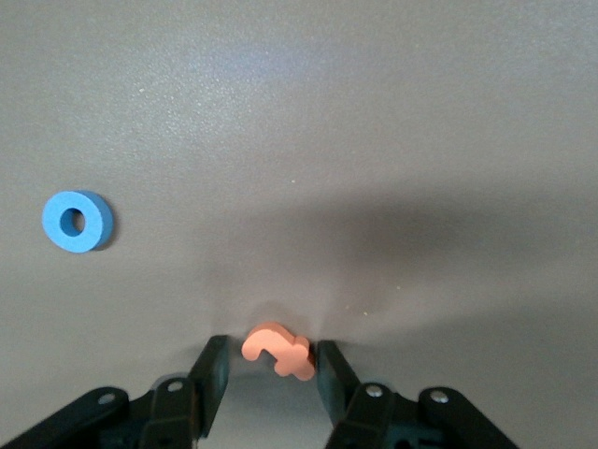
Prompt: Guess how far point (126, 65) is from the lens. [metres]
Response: The depth is 0.139 m.

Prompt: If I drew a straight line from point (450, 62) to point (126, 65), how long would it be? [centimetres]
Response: It comes to 12.2 cm.

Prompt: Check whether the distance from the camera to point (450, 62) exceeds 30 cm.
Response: no

